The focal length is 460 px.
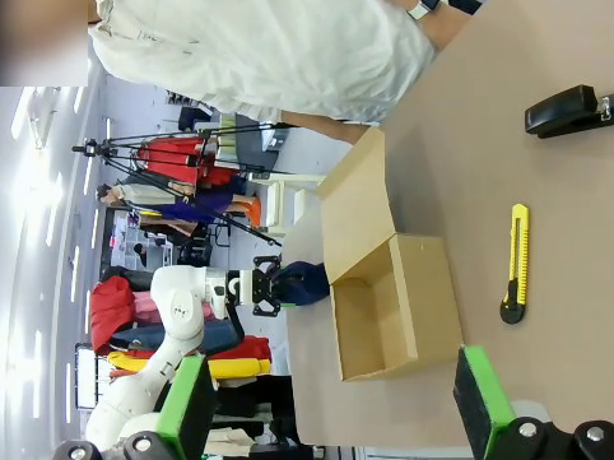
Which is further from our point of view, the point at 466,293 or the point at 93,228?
the point at 93,228

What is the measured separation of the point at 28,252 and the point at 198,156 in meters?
2.395

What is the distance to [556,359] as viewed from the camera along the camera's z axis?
0.459 meters

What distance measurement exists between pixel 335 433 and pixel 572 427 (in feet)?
2.082

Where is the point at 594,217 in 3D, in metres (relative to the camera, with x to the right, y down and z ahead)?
(0.306, -0.013, 0.428)

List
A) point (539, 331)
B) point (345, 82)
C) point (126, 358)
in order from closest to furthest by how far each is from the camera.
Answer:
1. point (539, 331)
2. point (345, 82)
3. point (126, 358)

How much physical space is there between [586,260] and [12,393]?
4.781 m

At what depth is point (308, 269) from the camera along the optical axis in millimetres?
1074

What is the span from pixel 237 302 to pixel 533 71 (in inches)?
30.47

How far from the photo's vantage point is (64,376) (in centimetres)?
589.2

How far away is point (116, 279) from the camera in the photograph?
2174 mm

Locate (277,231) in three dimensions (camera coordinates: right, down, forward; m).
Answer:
(-0.195, 0.008, 3.005)

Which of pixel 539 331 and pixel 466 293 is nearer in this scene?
pixel 539 331

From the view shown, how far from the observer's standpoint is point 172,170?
12.612ft

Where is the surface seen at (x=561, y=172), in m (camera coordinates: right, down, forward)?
(0.291, -0.066, 0.473)

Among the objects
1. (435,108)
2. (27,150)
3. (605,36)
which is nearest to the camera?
(605,36)

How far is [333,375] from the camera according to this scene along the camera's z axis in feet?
3.288

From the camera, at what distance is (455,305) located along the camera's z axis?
63.2 centimetres

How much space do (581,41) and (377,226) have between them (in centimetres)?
39.8

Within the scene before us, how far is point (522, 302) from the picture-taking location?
1.680 feet

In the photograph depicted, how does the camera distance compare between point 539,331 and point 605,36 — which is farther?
point 539,331

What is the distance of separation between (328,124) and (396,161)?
253 mm

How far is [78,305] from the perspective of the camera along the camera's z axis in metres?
6.308
